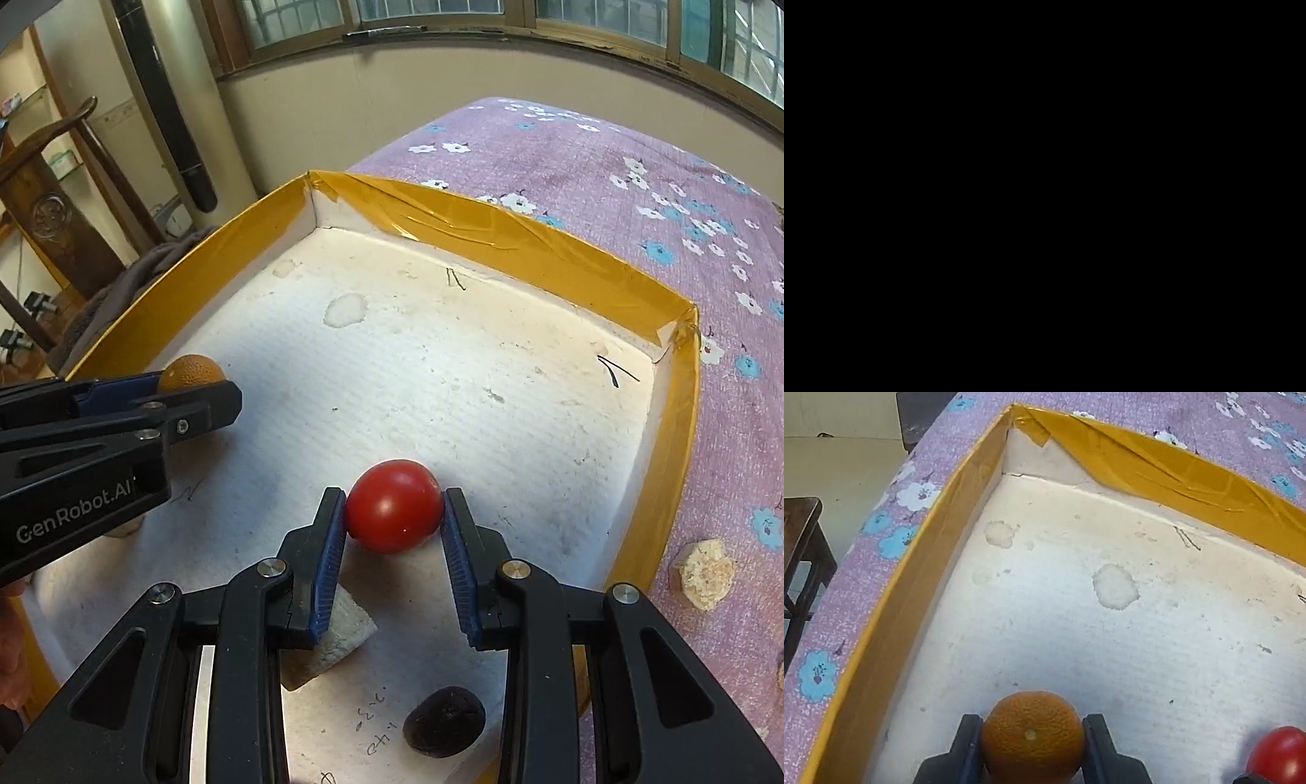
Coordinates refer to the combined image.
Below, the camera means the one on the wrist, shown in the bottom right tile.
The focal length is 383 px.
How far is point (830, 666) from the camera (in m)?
0.137
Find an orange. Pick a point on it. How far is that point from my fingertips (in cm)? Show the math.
Where the fingertips would meet: at (1029, 726), depth ≈ 13.1 cm
Orange: at (1034, 741), depth ≈ 10.0 cm
Forward = object depth − fingertip depth = 10.0 − 13.1 = -3.1 cm
Right of the fingertips ≈ 0.1 cm
Down from the fingertips ≈ -0.4 cm
Distance = √(forward² + right² + down²) = √((-3.1)² + 0.1² + (-0.4)²) = 3.1 cm
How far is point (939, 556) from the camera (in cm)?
13.5
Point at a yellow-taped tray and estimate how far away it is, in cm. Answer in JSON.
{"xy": [1192, 478], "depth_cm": 17.3}
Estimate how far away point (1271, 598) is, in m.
0.182
